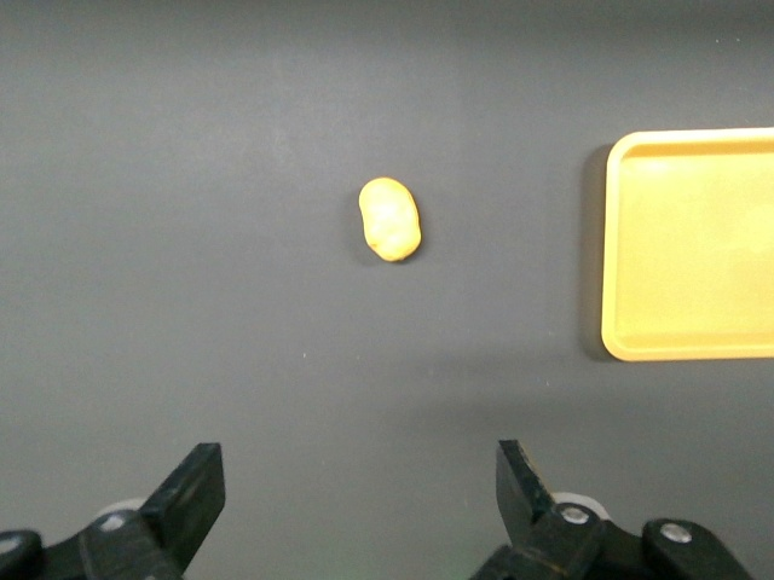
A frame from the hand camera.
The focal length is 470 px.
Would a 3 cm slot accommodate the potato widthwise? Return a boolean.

False

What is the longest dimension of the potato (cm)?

Looks like 9.5 cm.

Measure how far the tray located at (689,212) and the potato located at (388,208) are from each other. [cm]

About 35.9 cm, straight-line.

